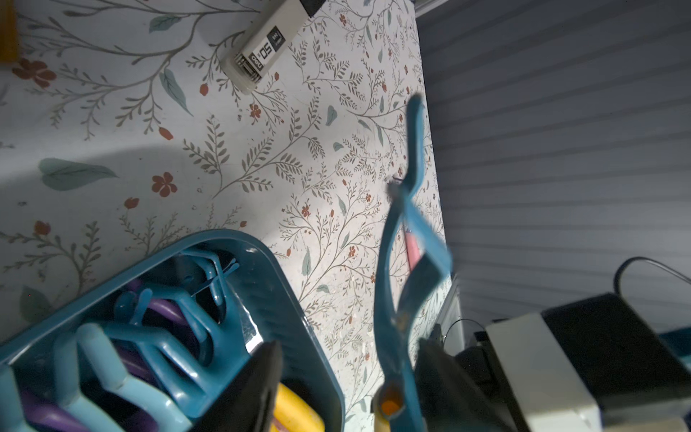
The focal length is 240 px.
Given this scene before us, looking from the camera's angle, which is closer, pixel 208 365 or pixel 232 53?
pixel 208 365

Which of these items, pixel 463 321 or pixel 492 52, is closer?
pixel 492 52

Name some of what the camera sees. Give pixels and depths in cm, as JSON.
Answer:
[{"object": "stapler", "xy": [262, 52], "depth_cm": 20.6}, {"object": "storage box", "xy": [284, 292], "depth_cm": 19.3}]

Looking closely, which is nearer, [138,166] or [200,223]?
[138,166]

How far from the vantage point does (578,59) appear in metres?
0.470

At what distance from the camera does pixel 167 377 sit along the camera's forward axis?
0.443ft

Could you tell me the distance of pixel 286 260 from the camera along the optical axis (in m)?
0.265

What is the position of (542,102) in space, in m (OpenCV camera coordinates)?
(0.424, -0.227, 0.519)

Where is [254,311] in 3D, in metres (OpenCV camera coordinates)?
(-0.084, 0.083, 0.225)

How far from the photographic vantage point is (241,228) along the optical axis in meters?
0.226

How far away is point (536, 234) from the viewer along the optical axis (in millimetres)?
607

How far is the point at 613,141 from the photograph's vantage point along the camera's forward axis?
1.572 ft

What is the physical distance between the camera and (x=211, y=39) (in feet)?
0.682

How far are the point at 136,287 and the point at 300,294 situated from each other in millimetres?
158

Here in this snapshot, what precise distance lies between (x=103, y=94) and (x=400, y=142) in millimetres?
423

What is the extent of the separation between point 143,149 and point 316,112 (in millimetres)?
187

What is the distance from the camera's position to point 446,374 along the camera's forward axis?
0.069 meters

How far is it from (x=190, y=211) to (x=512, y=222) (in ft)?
2.328
